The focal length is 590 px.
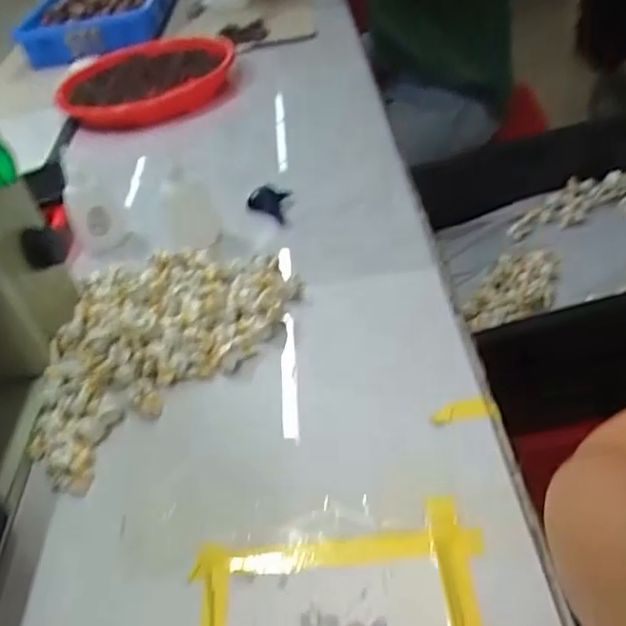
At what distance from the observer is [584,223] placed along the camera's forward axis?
2.438 feet

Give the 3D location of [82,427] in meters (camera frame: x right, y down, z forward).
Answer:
(-0.152, 0.075, 0.377)

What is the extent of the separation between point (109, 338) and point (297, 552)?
210 millimetres

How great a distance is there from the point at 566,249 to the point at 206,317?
1.555 feet

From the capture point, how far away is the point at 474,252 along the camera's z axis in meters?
0.732

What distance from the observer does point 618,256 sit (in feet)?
2.293

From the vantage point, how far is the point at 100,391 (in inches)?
16.10

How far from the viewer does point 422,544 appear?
292 millimetres

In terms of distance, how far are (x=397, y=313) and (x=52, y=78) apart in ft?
3.272

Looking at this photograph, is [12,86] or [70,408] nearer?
[70,408]

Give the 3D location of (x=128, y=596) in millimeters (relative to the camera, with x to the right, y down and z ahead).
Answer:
(-98, 150, 295)

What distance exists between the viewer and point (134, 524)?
33.0cm

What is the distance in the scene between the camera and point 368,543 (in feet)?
0.984

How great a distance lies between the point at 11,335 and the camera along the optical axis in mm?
398

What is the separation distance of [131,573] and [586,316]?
1.358ft

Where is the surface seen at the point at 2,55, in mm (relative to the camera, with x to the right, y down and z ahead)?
(-579, -475, 1121)

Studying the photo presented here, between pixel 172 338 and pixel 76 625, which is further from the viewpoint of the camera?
pixel 172 338

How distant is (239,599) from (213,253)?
0.305 m

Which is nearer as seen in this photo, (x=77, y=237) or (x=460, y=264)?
(x=77, y=237)

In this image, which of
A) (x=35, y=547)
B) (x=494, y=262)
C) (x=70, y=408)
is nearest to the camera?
(x=35, y=547)

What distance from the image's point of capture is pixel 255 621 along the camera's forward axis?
27.6 cm

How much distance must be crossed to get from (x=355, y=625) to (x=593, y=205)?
64.3 cm

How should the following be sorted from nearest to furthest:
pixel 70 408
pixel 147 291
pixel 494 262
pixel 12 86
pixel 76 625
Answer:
1. pixel 76 625
2. pixel 70 408
3. pixel 147 291
4. pixel 494 262
5. pixel 12 86
